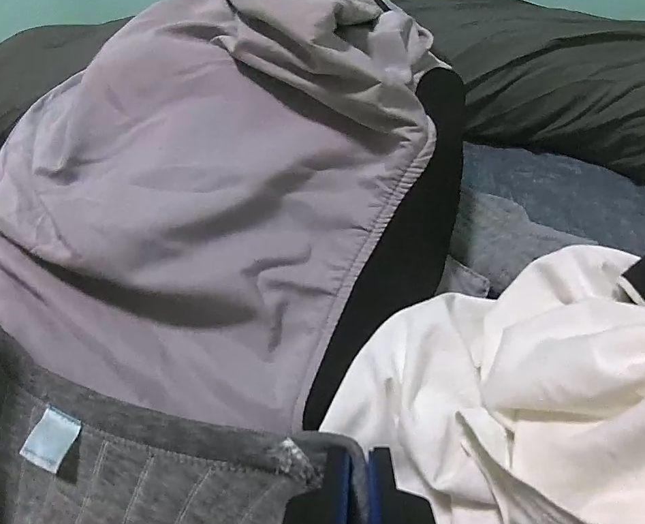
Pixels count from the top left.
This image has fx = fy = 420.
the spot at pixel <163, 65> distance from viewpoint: 22 centimeters
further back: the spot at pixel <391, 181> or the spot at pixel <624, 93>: The spot at pixel <624, 93>
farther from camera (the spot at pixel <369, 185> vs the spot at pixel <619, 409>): The spot at pixel <369, 185>
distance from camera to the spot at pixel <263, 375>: 19 centimeters
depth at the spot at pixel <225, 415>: 17 centimeters
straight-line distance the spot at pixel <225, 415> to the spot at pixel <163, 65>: 20 centimeters
